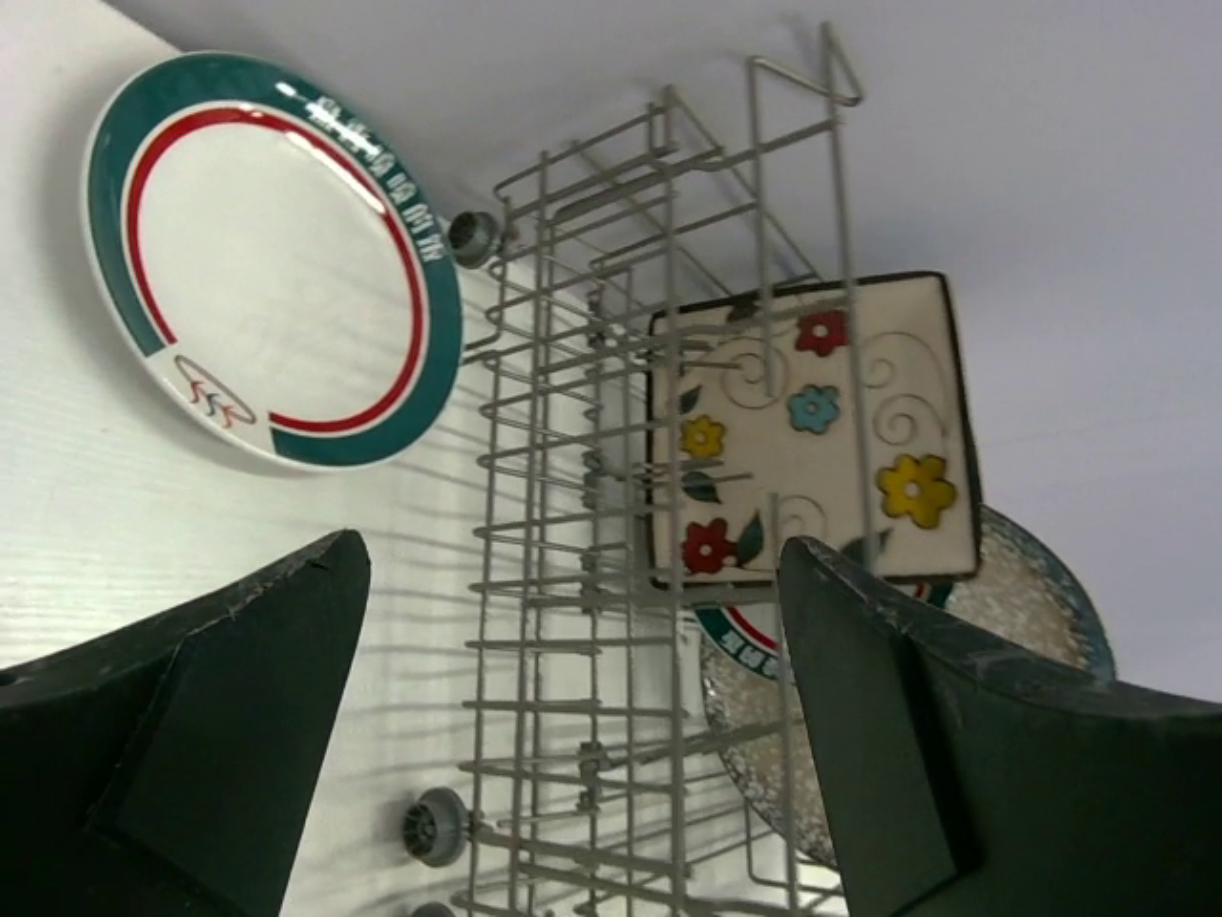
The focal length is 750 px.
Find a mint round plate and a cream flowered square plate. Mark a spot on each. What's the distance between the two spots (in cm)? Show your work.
Mint round plate: pixel (273, 266), depth ≈ 36.3 cm
Cream flowered square plate: pixel (753, 444), depth ≈ 52.2 cm
Gap in the image plane ≈ 27.8 cm
Depth gap = 52.2 - 36.3 = 15.9 cm
Straight-line distance = sqrt(gap in the image plane^2 + depth gap^2) = sqrt(27.8^2 + 15.9^2) = 32.0 cm
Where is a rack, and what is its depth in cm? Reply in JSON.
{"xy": [608, 810], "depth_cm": 50.1}
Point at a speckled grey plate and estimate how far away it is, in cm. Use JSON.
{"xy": [1024, 597], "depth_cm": 49.5}
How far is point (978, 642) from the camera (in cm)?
8.8
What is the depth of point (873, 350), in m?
0.508
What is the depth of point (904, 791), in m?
0.087
